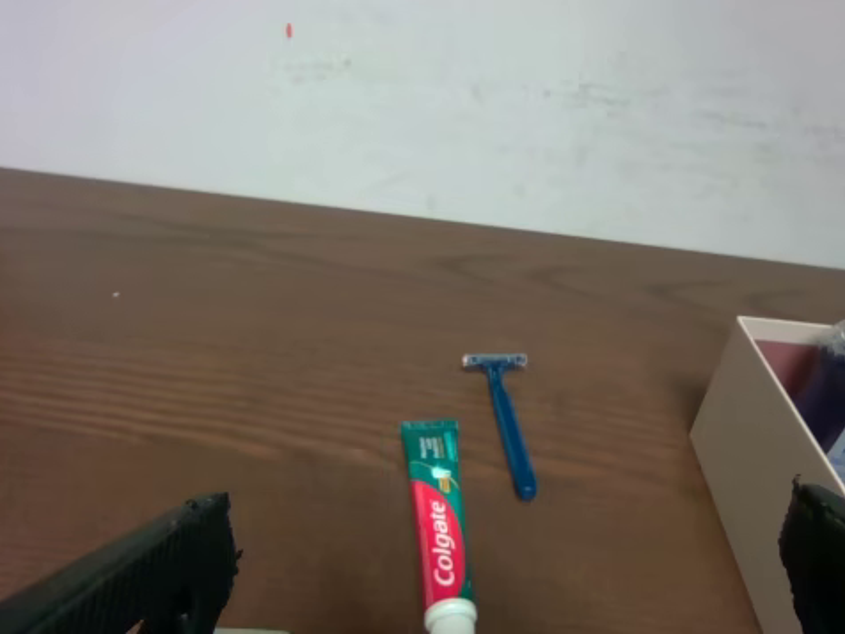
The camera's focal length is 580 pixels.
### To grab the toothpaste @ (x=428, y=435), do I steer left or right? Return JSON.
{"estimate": "left"}

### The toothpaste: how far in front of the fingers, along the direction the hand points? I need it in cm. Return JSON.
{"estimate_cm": 19.2}

